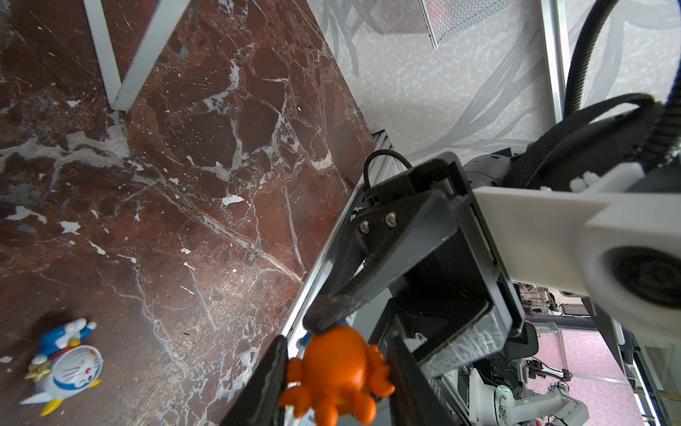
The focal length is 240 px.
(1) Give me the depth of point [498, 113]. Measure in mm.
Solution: 547mm.
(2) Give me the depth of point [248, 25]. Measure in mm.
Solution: 352mm.
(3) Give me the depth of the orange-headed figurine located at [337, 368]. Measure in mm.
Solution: 80mm.
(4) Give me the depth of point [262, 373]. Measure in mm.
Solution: 70mm.
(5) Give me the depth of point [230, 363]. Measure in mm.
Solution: 256mm.
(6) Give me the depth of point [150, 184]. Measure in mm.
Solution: 226mm.
